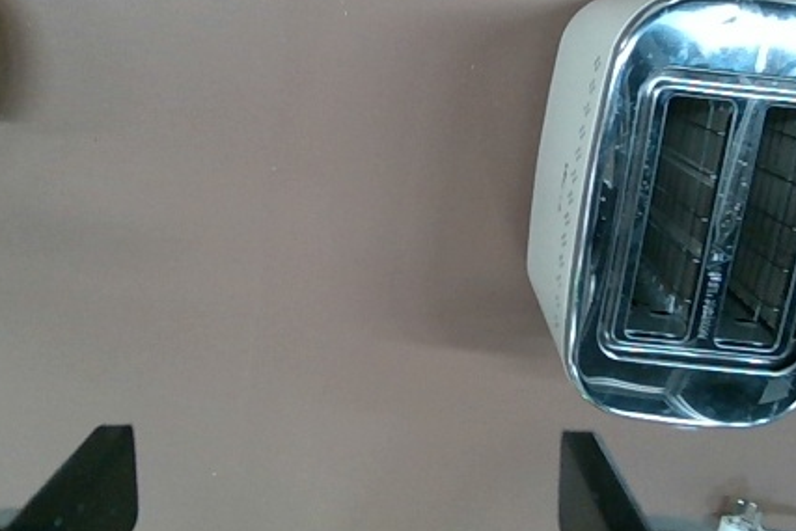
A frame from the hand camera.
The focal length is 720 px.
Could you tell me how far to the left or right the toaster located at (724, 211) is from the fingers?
right by 19.2 centimeters
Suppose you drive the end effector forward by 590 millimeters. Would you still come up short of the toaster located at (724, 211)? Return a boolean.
false
